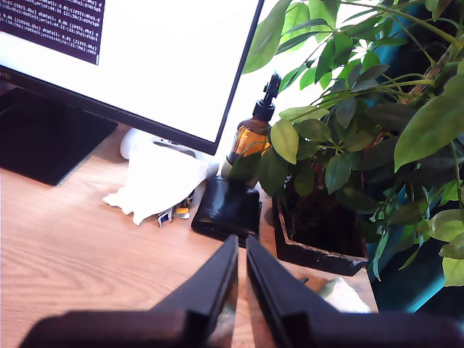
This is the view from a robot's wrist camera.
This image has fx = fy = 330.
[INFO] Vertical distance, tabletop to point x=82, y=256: 0 millimeters
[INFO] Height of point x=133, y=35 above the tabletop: 220 millimeters
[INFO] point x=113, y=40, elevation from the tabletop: 207 millimeters
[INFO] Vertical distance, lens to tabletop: 340 millimeters
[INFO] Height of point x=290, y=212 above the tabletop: 31 millimeters
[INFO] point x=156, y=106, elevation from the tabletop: 151 millimeters
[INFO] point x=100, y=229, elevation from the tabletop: 0 millimeters
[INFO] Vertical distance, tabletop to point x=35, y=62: 150 millimeters
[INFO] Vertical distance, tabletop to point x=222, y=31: 254 millimeters
